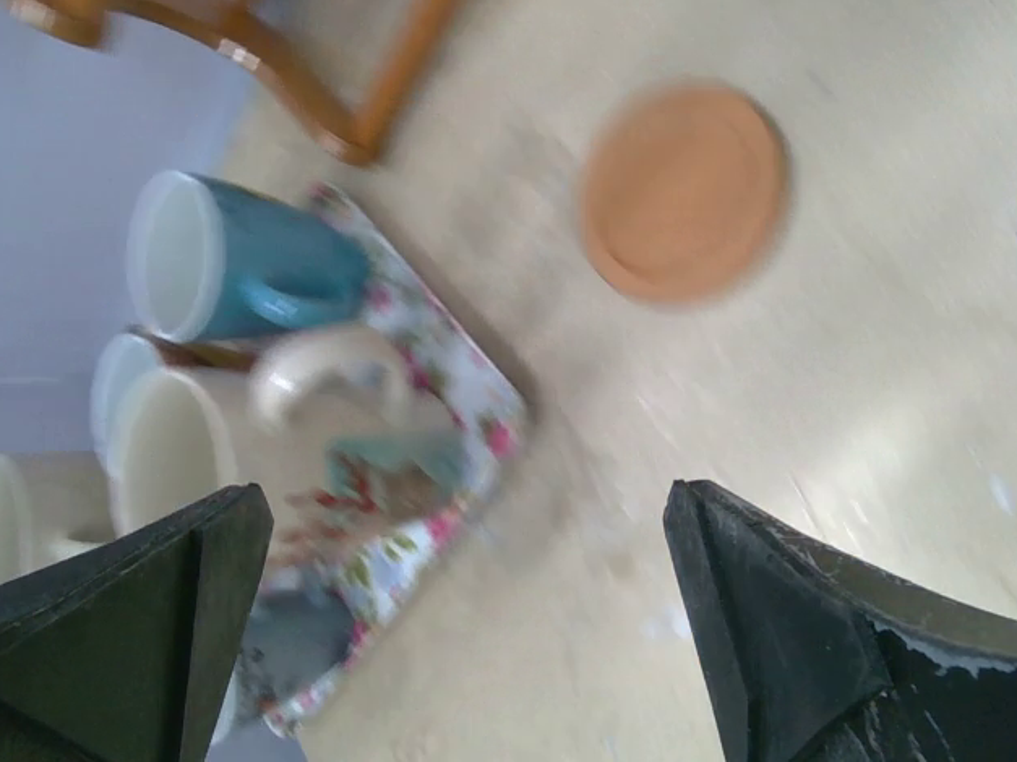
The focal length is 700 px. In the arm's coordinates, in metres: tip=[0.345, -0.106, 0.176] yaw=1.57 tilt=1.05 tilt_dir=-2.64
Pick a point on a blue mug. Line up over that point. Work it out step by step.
Blue mug: at (245, 271)
Spot straight below the gripper: (748, 453)
Error right in the picture ≈ -0.198 m
Error up in the picture ≈ 0.080 m
Picture right, in the arm's axes = (cos(yaw), sin(yaw)) = (cos(1.57), sin(1.57)) = (0.001, 1.000)
Picture up, in the arm's axes = (-sin(yaw), cos(yaw)) = (-1.000, 0.001)
Move = error right * picture right + error up * picture up = -0.198 * (0.001, 1.000) + 0.080 * (-1.000, 0.001) = (-0.080, -0.198) m
Goal = tip + move = (0.345, -0.106) + (-0.080, -0.198) = (0.265, -0.304) m
Length of the move = sqrt((-0.080)^2 + (-0.198)^2) = 0.214 m
Lined up to begin with (within 0.02 m)? 0.214 >= 0.02, so no
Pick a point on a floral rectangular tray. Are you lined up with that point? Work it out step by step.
Floral rectangular tray: at (373, 576)
Spot straight below the gripper: (748, 453)
Error right in the picture ≈ -0.215 m
Error up in the picture ≈ -0.081 m
Picture right, in the arm's axes = (cos(yaw), sin(yaw)) = (cos(1.57), sin(1.57)) = (0.001, 1.000)
Picture up, in the arm's axes = (-sin(yaw), cos(yaw)) = (-1.000, 0.001)
Move = error right * picture right + error up * picture up = -0.215 * (0.001, 1.000) + (-0.081) * (-1.000, 0.001) = (0.081, -0.215) m
Goal = tip + move = (0.345, -0.106) + (0.081, -0.215) = (0.426, -0.321) m
Length of the move = sqrt(0.081^2 + (-0.215)^2) = 0.230 m
Lined up (within 0.02 m)? 0.230 >= 0.02, so no
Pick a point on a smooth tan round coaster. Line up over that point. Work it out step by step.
Smooth tan round coaster: at (685, 179)
Spot straight below the gripper: (748, 453)
Error right in the picture ≈ -0.021 m
Error up in the picture ≈ 0.111 m
Picture right, in the arm's axes = (cos(yaw), sin(yaw)) = (cos(1.57), sin(1.57)) = (0.001, 1.000)
Picture up, in the arm's axes = (-sin(yaw), cos(yaw)) = (-1.000, 0.001)
Move = error right * picture right + error up * picture up = -0.021 * (0.001, 1.000) + 0.111 * (-1.000, 0.001) = (-0.111, -0.021) m
Goal = tip + move = (0.345, -0.106) + (-0.111, -0.021) = (0.234, -0.127) m
Length of the move = sqrt((-0.111)^2 + (-0.021)^2) = 0.113 m
Lined up to begin with (within 0.02 m)? 0.113 >= 0.02, so no
